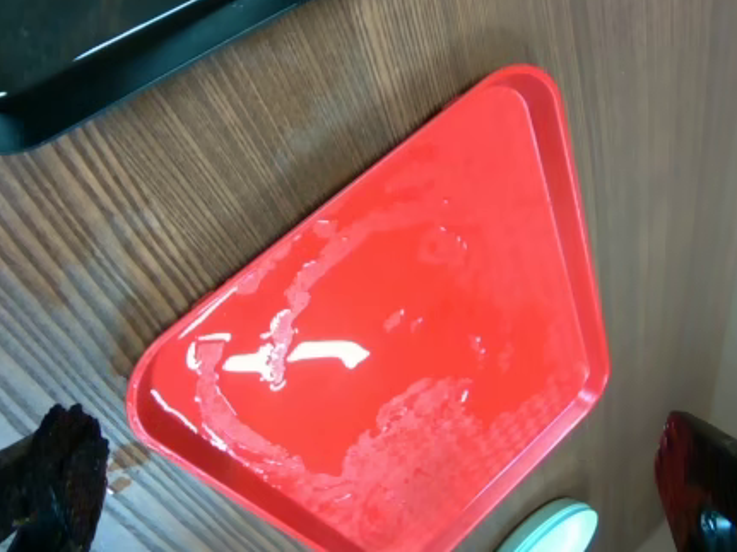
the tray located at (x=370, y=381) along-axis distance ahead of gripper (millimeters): 223
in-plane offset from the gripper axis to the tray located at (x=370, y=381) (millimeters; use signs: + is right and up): (-7, -173)
